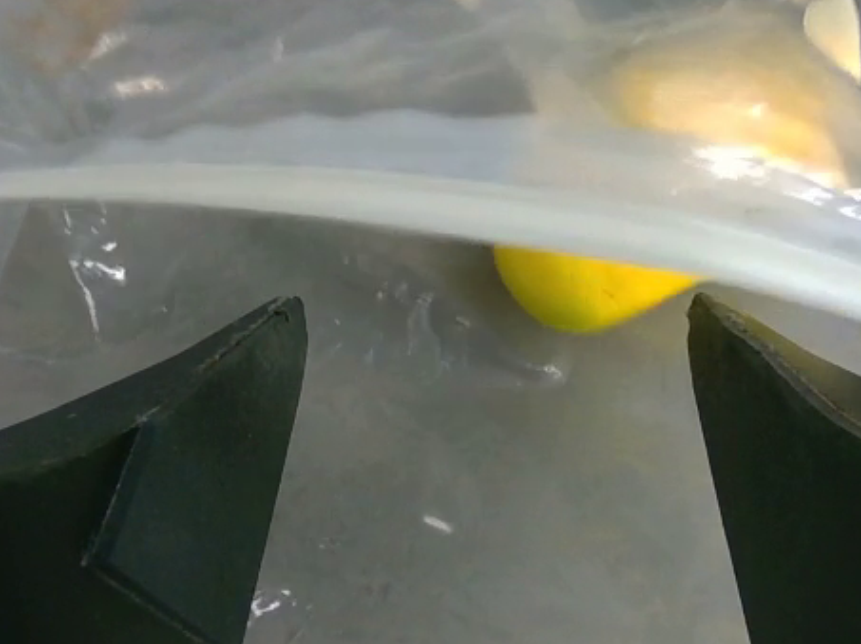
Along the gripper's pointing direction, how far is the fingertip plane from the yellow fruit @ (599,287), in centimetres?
2.0 centimetres
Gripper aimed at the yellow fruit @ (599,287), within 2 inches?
yes
